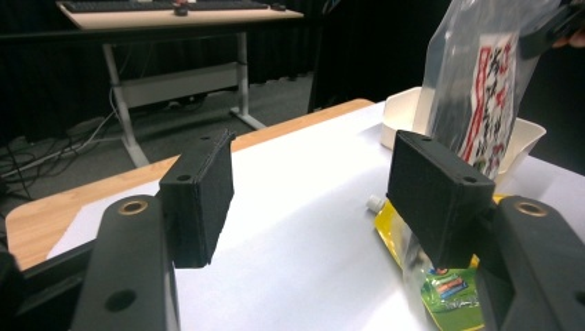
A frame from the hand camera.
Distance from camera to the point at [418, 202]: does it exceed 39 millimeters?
yep
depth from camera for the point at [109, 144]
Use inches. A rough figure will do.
71 inches
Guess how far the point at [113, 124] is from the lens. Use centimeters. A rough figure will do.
195 centimeters
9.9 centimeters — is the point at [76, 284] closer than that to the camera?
yep
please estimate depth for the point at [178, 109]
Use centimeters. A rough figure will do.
220 centimeters
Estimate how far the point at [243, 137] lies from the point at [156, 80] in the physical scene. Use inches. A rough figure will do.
53 inches
